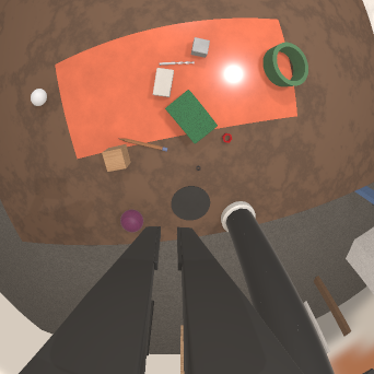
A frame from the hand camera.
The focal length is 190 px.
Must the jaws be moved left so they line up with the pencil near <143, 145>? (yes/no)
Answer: Yes
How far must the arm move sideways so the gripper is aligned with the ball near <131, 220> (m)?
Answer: left: 0.090
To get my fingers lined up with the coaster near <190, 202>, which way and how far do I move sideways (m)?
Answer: right: 0.047
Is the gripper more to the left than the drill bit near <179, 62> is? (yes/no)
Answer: Yes
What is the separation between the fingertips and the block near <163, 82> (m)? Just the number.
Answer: 0.303
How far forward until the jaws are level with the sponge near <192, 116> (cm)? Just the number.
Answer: 27.2
